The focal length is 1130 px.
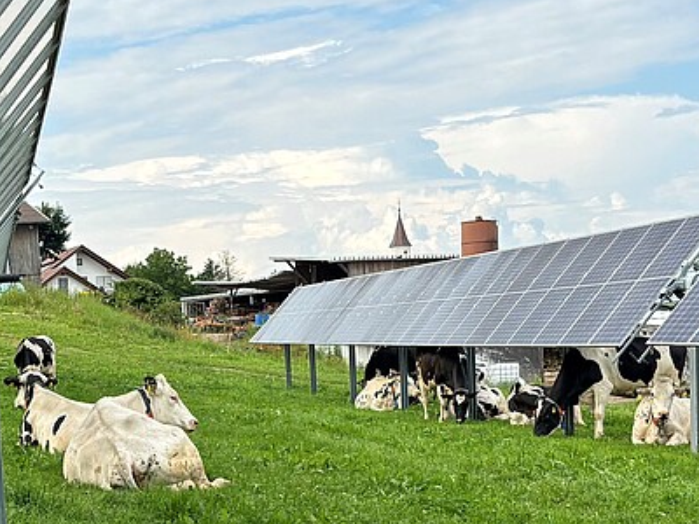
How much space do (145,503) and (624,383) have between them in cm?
1185

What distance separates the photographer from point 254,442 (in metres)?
13.0

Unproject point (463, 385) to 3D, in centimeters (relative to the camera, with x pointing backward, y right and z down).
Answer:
(-1899, 186, 207)

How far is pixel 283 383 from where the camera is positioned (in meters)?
26.8

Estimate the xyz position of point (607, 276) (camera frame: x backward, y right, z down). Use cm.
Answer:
(-1720, 375, 25)

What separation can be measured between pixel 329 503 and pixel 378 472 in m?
1.82

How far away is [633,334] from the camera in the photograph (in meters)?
14.4

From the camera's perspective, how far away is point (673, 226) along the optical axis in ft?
58.0

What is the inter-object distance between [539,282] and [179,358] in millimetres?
14996

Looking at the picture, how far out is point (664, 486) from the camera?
989 centimetres

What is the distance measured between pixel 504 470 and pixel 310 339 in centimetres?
1389

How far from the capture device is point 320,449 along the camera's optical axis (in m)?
12.3

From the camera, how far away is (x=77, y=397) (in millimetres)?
17250

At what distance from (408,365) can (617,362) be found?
460 centimetres

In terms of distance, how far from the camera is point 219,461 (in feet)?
36.1

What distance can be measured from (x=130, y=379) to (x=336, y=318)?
5653 millimetres

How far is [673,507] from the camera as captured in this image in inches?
355

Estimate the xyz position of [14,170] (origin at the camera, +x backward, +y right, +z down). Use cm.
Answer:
(-1361, -414, -113)
